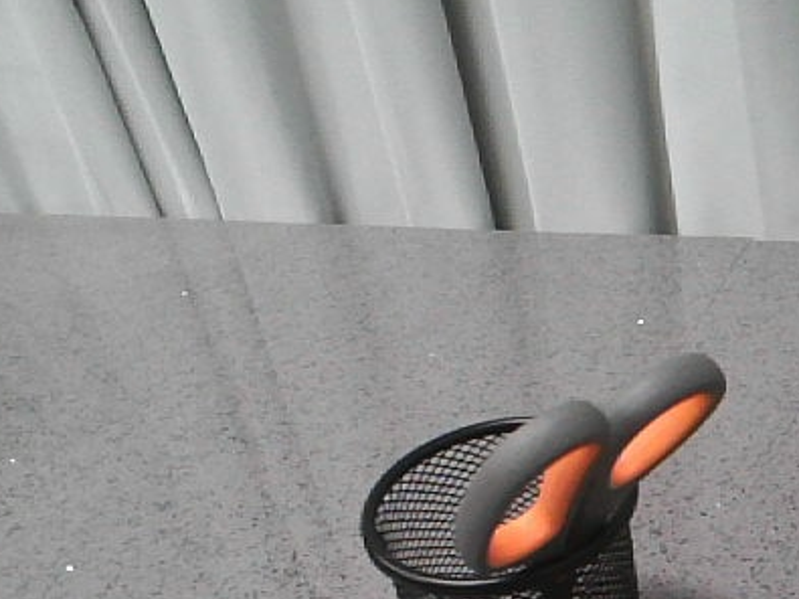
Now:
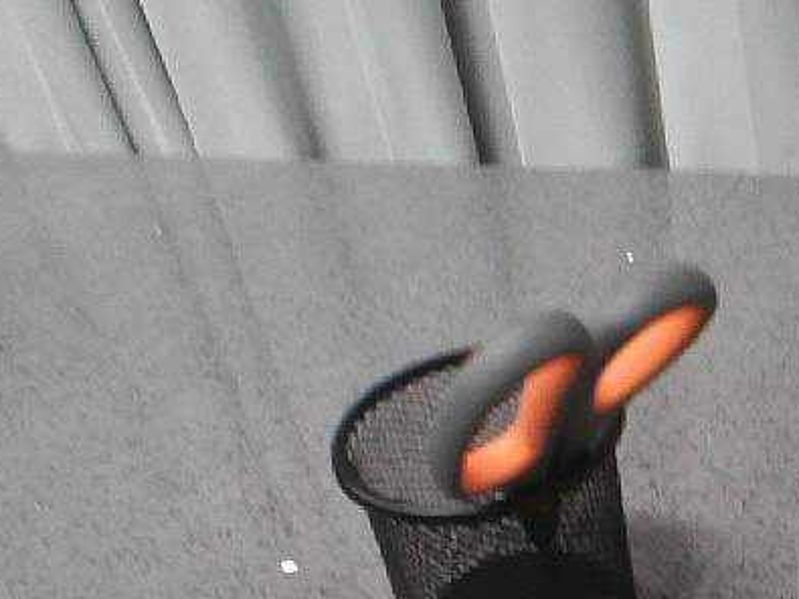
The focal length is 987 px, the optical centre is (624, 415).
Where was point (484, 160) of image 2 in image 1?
[499, 224]
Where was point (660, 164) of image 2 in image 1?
[669, 228]
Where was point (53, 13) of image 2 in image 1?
[86, 83]
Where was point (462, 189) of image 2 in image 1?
[478, 253]
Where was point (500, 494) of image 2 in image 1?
[522, 567]
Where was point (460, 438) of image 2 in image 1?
[488, 519]
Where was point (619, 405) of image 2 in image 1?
[634, 482]
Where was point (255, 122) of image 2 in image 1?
[279, 187]
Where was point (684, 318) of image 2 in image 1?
[696, 405]
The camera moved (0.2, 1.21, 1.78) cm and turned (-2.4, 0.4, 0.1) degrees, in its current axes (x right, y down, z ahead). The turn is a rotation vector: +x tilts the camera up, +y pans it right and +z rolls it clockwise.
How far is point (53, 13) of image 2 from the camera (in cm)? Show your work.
Match in image 1: (86, 83)
Lens distortion: small
With the camera's turn undone = (86, 83) rotated by (2.4, -0.4, -0.1) degrees = (68, 36)
Shift in y = 36 - 13 = 23 px
Pixels from centre = 36 - 415 = -379 px
Depth = (focal length * move down - pixels from centre * move ahead) / shift = (987 * 1.21 - (-379) * 1.78) / 23 = (1194.27 - (-674.62)) / 23 = 1868.89 / 23 = 81.3 cm
